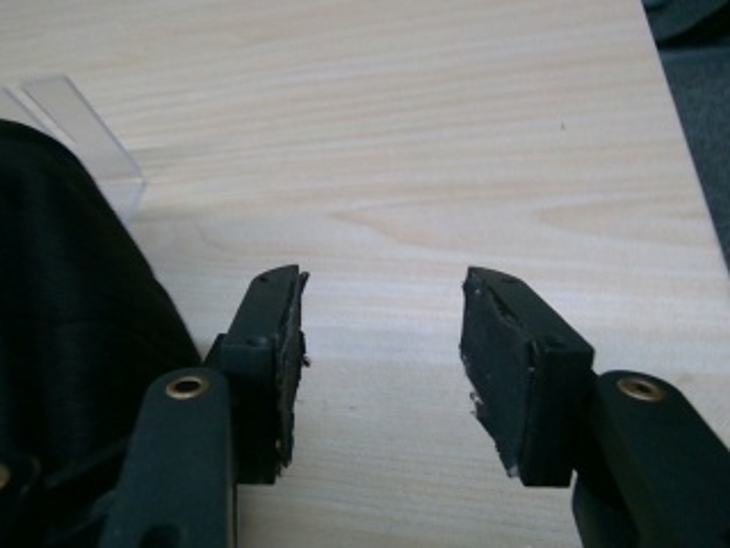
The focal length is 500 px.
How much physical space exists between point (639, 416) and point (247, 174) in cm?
22.6

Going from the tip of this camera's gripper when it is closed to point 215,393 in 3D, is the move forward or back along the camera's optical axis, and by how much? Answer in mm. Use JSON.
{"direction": "back", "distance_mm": 45}

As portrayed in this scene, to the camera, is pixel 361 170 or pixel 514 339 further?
pixel 361 170

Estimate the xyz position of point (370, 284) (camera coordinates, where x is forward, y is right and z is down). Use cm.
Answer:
(20.5, 0.2, 0.4)

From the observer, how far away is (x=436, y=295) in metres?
0.197

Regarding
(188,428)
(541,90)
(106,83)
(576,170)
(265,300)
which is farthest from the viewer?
(106,83)

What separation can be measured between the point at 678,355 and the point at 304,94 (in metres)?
0.224

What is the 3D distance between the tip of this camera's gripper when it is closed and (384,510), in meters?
0.080

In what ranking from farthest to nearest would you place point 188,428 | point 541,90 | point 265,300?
point 541,90, point 265,300, point 188,428

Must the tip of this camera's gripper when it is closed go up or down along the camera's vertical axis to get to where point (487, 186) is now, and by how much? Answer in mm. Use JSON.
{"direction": "up", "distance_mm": 47}

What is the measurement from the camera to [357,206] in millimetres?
230

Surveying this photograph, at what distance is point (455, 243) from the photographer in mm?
208

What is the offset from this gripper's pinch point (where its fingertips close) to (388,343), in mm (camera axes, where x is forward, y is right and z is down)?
(77, 6, 18)

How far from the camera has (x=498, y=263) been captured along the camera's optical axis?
19.9cm

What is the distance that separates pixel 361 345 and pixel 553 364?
0.122 metres

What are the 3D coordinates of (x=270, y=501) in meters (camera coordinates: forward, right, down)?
(0.166, -0.032, 0.077)

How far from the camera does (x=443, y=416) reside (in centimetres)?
17.0

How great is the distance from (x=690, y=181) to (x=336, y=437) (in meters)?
0.171

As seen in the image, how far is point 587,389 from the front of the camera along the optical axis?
7.4 centimetres

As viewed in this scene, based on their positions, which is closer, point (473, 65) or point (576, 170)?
point (576, 170)

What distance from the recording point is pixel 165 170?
27.5cm

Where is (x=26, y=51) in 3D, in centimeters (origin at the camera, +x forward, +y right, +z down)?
(40.7, -29.1, -19.1)

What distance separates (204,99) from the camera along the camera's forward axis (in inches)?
12.03

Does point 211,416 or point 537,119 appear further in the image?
point 537,119

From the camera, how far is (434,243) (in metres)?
0.210

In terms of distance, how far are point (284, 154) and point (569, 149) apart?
13.8 centimetres

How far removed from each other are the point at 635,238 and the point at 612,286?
0.079ft
